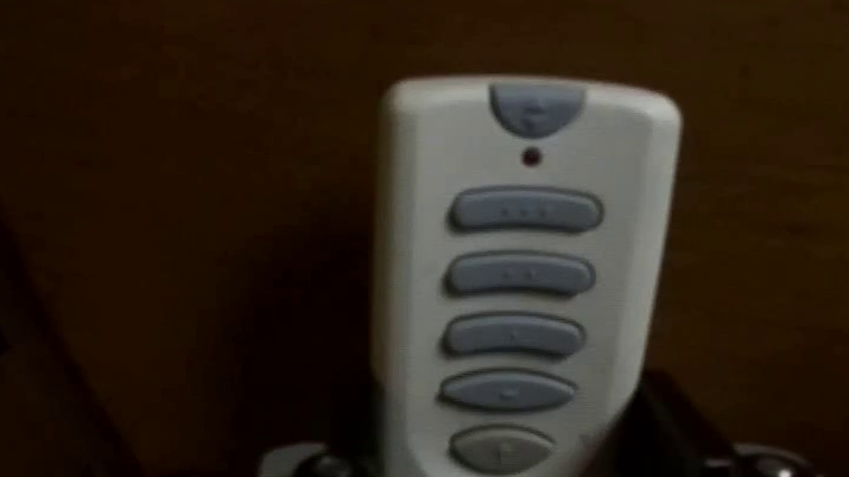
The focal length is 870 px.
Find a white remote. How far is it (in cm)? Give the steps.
Location: (519, 300)
Edge pixels: (371, 328), (644, 358)
Apparent span = √((644 - 371)² + (358 - 328)²) = 275 px
Real span ≈ 4.6 cm
Distance = focal length × real span / apparent span = 870 × 4.6 / 275 = 14.6 cm
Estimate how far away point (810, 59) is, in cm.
16.4
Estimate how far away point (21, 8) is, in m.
0.176
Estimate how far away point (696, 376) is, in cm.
19.3
